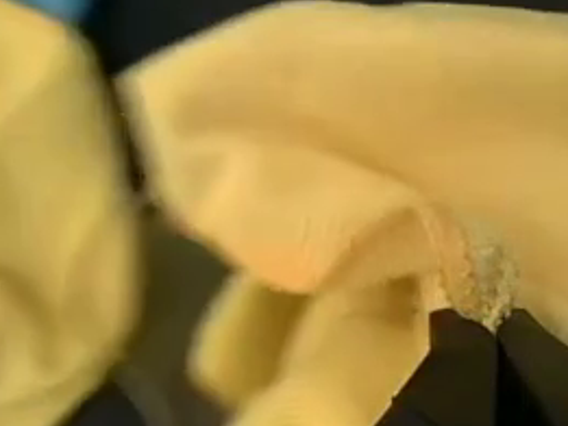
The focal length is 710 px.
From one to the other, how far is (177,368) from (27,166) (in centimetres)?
10.6

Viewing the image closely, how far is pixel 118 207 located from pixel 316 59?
19.4cm

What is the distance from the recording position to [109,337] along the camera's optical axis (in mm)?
311

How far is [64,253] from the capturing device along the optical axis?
320 millimetres

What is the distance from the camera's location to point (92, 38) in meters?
0.351

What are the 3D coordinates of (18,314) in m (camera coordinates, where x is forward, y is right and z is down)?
(0.316, -0.107, 0.042)

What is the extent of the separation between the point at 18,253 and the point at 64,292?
28 mm

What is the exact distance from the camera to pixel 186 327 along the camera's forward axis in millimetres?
318

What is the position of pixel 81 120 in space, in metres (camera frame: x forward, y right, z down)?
(0.325, -0.084, -0.039)

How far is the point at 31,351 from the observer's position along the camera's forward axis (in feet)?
1.010

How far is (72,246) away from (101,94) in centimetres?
6.9

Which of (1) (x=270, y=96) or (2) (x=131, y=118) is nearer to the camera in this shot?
(1) (x=270, y=96)

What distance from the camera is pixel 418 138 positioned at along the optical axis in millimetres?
143

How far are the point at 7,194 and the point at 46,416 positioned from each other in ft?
0.319

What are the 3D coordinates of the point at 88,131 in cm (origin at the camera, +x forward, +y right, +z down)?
(32.5, -8.1, -3.5)

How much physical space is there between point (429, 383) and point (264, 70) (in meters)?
0.089

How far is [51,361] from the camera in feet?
1.004

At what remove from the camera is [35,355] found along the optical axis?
30.7cm

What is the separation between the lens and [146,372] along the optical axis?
326mm
